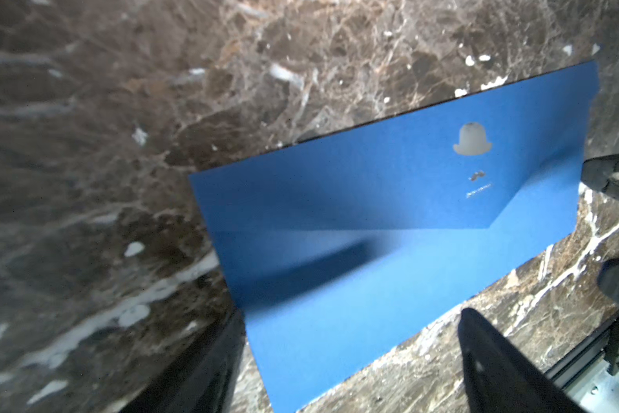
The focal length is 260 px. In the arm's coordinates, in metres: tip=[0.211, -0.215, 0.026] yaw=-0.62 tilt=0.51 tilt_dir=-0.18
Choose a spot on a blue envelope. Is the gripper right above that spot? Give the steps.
Blue envelope: at (365, 225)
Going straight down, the gripper lands at: (326, 291)
Error right in the picture ≈ 0.017 m
Error up in the picture ≈ 0.024 m
Picture right, in the arm's axes = (cos(yaw), sin(yaw)) = (cos(-0.62), sin(-0.62)) = (0.814, -0.581)
Picture up, in the arm's axes = (-sin(yaw), cos(yaw)) = (0.581, 0.814)
Move = error right * picture right + error up * picture up = 0.017 * (0.814, -0.581) + 0.024 * (0.581, 0.814) = (0.028, 0.010) m
Goal = tip + move = (0.211, -0.215) + (0.028, 0.010) = (0.239, -0.205) m
Length of the move = sqrt(0.028^2 + 0.010^2) = 0.030 m
Lined up (within 0.02 m)? 0.030 >= 0.02, so no
